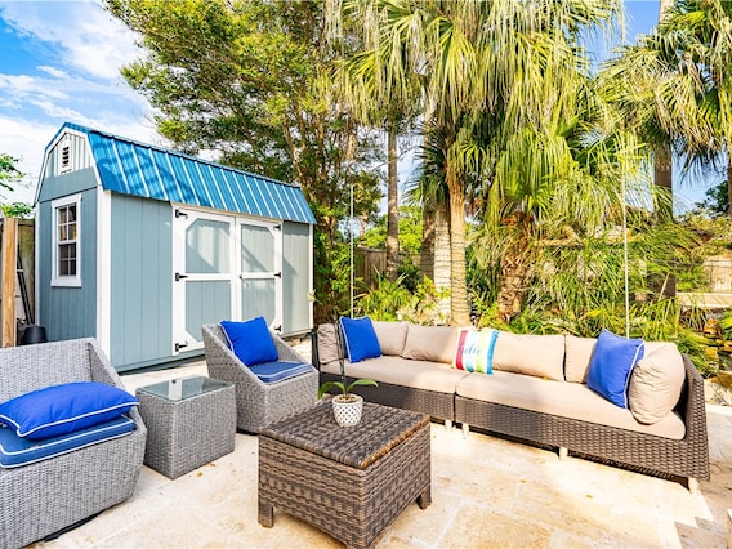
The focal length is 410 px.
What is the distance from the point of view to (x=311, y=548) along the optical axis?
1.77 m

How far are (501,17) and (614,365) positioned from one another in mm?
3166

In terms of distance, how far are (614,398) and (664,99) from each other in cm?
357

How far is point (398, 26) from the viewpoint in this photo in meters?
3.94

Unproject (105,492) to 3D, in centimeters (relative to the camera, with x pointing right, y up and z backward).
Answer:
(-126, -105, -194)

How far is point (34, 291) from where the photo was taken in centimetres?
528

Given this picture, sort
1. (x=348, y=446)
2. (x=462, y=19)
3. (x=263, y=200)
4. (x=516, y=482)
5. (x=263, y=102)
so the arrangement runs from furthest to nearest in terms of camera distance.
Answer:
(x=263, y=102) → (x=263, y=200) → (x=462, y=19) → (x=516, y=482) → (x=348, y=446)

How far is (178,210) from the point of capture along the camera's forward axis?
491 cm

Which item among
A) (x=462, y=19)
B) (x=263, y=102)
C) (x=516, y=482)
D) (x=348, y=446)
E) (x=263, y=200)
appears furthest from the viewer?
(x=263, y=102)

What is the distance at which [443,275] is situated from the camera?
4.87 metres

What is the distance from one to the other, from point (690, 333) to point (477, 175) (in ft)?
8.41

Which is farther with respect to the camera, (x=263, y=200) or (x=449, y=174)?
(x=263, y=200)

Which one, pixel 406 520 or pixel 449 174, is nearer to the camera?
pixel 406 520

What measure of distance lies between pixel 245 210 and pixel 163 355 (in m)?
2.14

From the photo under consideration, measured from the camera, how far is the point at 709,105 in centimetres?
429

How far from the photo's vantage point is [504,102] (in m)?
4.21

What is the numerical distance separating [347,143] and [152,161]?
423cm

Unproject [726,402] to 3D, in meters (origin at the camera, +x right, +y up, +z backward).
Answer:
(3.20, -1.14, -3.73)

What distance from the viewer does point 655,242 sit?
4146 millimetres

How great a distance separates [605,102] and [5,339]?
258 inches

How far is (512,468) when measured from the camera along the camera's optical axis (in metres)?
2.52

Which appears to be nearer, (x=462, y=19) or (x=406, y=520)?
(x=406, y=520)

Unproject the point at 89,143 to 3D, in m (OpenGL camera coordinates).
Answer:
(-2.91, 1.38, -4.23)
